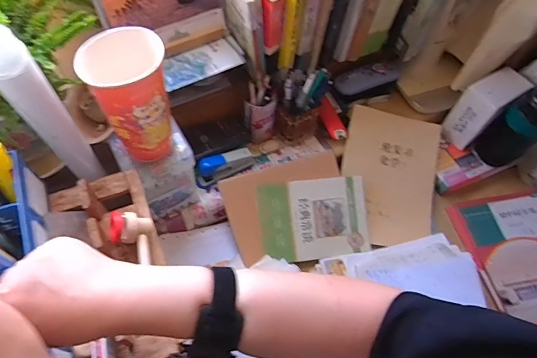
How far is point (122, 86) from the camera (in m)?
0.530
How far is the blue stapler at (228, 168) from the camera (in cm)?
79.6
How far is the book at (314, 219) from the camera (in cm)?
79.5
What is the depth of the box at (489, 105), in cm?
83.7
